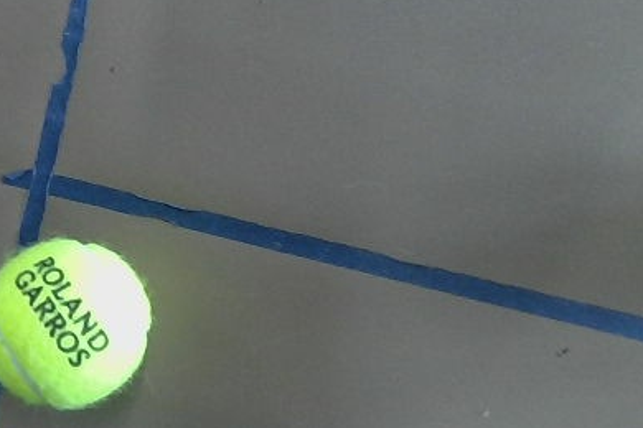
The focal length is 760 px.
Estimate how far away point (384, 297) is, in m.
0.339
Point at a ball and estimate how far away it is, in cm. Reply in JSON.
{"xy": [65, 320], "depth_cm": 29.6}
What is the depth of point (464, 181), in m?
0.335
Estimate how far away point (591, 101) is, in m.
0.329
